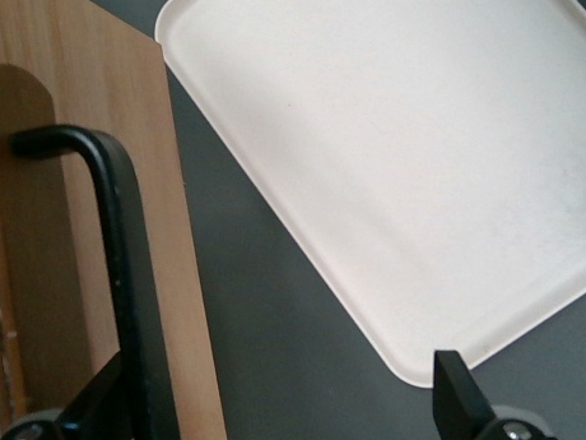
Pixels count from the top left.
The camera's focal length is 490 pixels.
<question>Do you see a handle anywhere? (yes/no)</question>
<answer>yes</answer>
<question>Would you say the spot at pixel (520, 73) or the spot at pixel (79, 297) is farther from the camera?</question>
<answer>the spot at pixel (520, 73)</answer>
